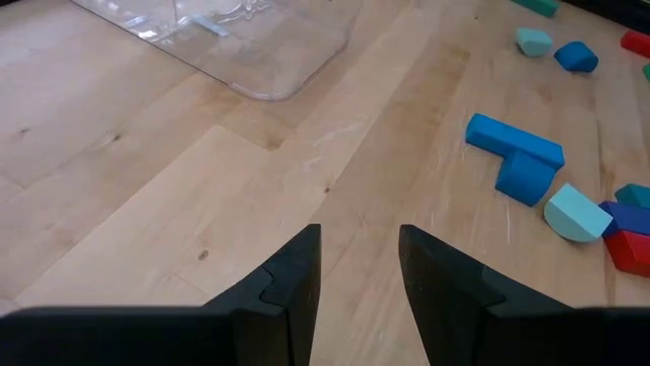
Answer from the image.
1. Please report the distance between the lens and pixel (496, 163).
Pixel (496, 163) appears at a camera distance of 0.26 meters.
2. Please report the distance between the lens and pixel (554, 59).
Pixel (554, 59) appears at a camera distance of 0.39 meters.
3. Please report the distance between the lens and pixel (574, 166).
Pixel (574, 166) appears at a camera distance of 0.28 meters.
4. Please report the distance between the lens and pixel (272, 239).
Pixel (272, 239) appears at a camera distance of 0.19 meters.
5. Please report the distance between the lens and pixel (104, 226).
Pixel (104, 226) appears at a camera distance of 0.17 meters.
6. Please report the distance between the lens and pixel (602, 210).
Pixel (602, 210) appears at a camera distance of 0.22 meters.
